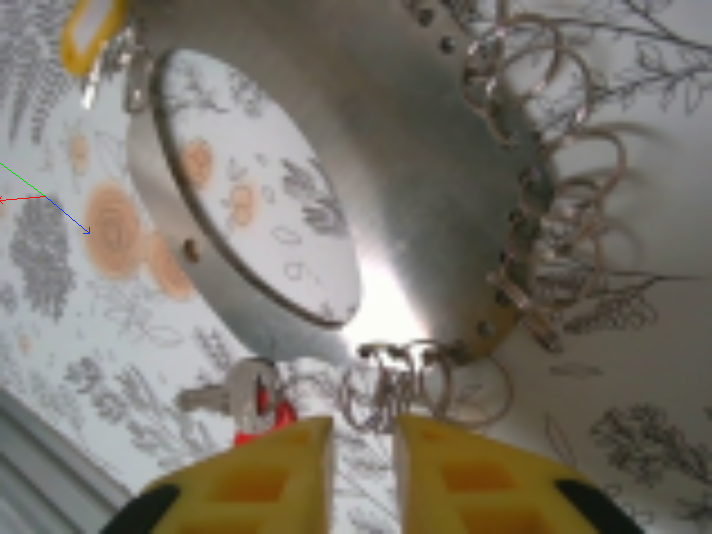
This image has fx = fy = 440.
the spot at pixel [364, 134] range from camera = 12.3 cm.
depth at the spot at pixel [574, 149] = 10.0 cm.
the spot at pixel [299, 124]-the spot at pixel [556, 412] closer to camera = The spot at pixel [556, 412].
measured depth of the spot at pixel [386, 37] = 11.7 cm.
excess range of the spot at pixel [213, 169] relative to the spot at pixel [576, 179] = 5.3 cm.
